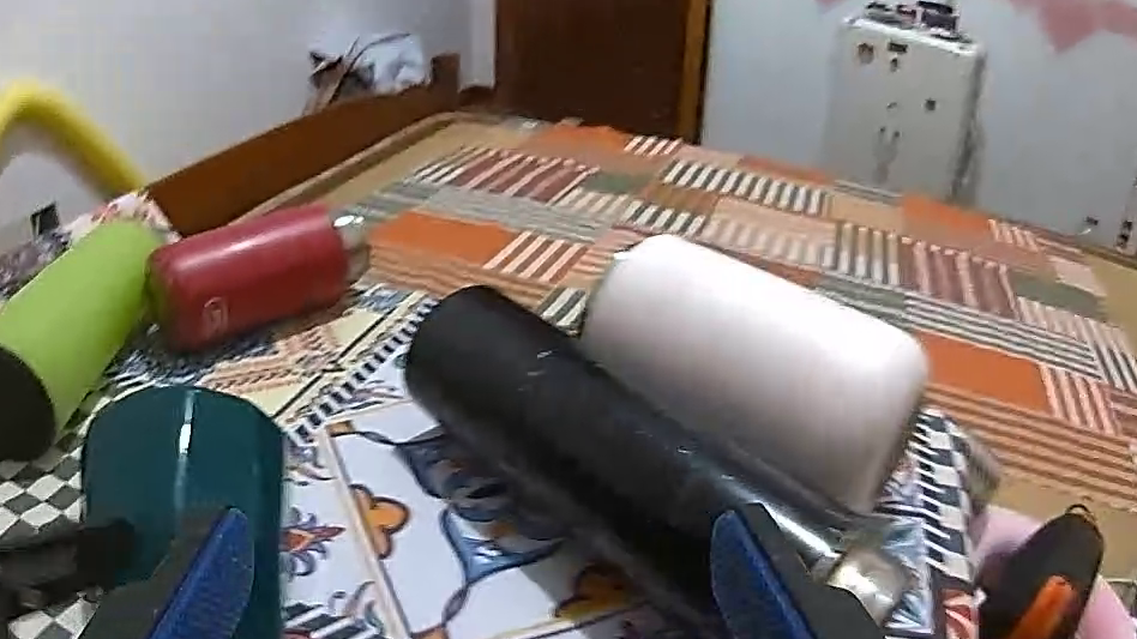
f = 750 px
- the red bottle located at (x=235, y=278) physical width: 2 inches
